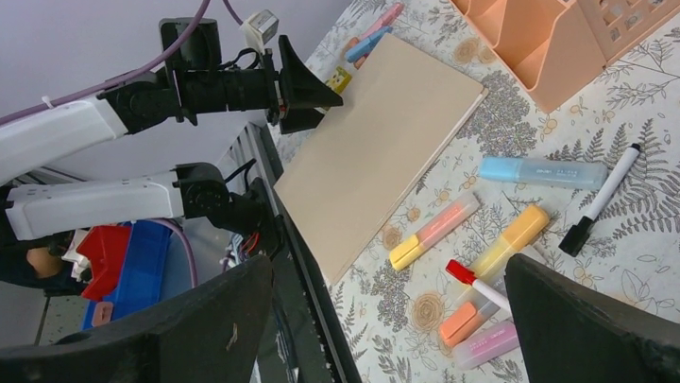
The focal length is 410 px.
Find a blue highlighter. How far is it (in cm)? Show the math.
Pixel: (365, 45)
Endpoints: (346, 59), (392, 28)
Size in pixels = √((392 - 346)² + (59 - 28)²) = 55 px
Real size ≈ 8.8 cm
Depth = focal length × real size / size in pixels = 410 × 8.8 / 55 = 65.6 cm
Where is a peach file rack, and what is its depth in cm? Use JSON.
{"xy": [558, 26], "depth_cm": 32.8}
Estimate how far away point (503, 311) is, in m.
0.36
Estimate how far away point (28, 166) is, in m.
0.47
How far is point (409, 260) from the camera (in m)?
0.44
